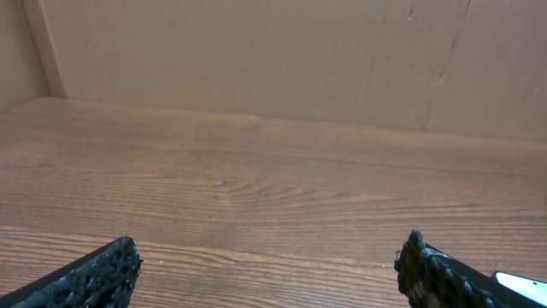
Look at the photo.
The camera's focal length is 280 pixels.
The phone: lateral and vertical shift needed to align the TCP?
right by 25.7 cm, down by 16.9 cm
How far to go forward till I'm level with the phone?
roughly 11.9 cm
